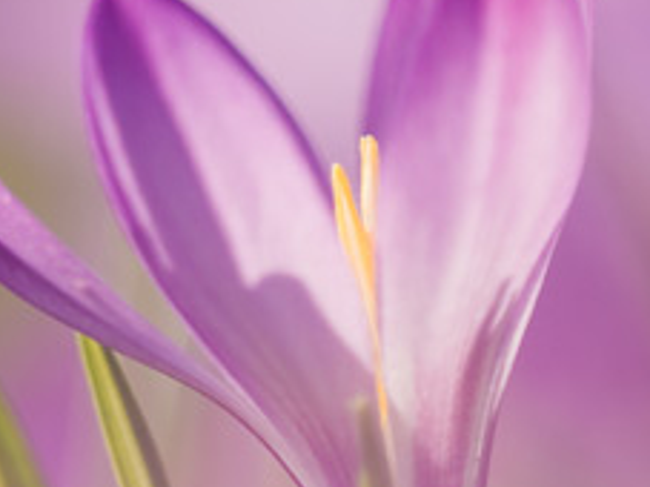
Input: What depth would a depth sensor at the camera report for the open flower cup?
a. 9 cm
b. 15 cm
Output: b
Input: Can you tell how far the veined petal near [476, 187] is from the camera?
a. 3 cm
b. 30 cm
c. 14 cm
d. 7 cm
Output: c
